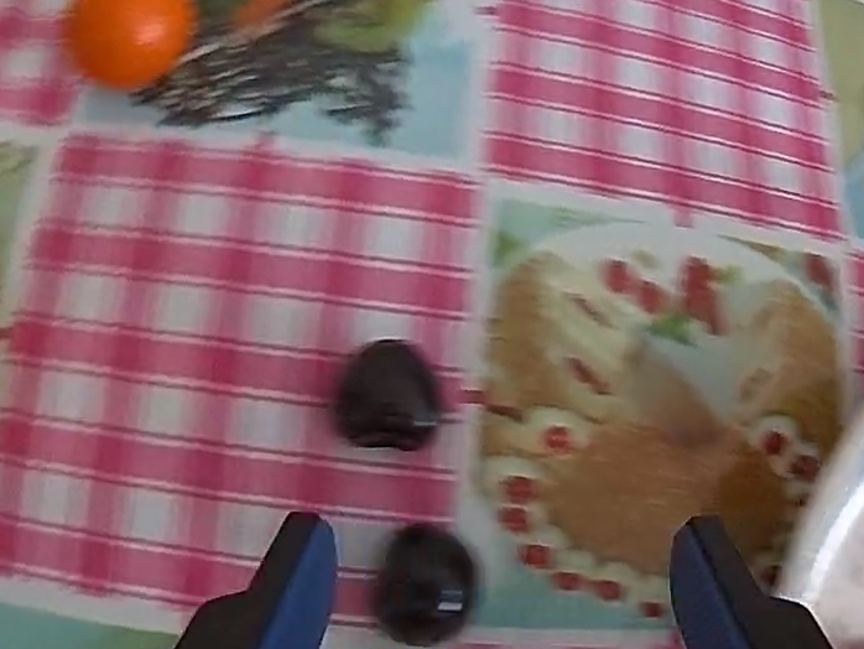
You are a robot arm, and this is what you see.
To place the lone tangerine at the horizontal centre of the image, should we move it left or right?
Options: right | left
right
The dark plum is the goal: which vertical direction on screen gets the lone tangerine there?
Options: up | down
down
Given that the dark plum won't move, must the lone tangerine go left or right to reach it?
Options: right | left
right
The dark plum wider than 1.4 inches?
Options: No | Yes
No
